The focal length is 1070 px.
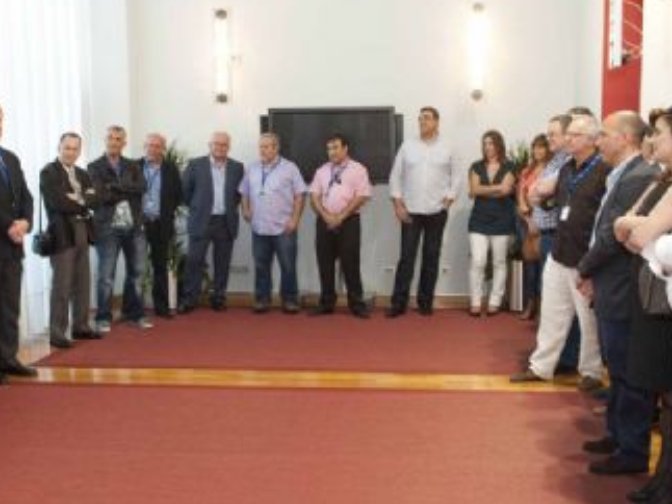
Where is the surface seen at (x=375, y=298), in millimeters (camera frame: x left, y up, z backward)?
(-383, -457, -10441)

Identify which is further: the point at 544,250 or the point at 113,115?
the point at 113,115

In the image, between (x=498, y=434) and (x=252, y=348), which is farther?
(x=252, y=348)

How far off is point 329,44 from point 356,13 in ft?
1.29

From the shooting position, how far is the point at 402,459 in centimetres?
501

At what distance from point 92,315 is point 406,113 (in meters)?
3.62

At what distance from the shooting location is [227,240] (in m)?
9.85

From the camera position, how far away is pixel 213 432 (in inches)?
216

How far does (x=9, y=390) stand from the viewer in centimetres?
647

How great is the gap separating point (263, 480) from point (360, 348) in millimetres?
3285

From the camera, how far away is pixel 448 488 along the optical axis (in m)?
4.59

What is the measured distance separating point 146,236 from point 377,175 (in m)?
2.24

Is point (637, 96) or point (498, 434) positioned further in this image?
point (637, 96)

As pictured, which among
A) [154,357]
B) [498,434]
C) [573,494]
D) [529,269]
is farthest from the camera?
[529,269]

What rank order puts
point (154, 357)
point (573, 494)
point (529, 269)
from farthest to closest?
1. point (529, 269)
2. point (154, 357)
3. point (573, 494)

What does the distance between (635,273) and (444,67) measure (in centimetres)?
610

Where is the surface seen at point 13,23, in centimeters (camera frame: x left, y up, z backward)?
(252, 177, -836)

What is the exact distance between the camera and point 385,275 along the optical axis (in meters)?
10.5

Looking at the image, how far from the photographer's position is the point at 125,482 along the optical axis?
184 inches

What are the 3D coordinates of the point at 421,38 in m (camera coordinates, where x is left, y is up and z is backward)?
(-0.82, 2.05, -10.44)

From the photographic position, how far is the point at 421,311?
31.8ft

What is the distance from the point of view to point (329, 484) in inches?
182

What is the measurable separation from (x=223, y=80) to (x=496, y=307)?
344cm
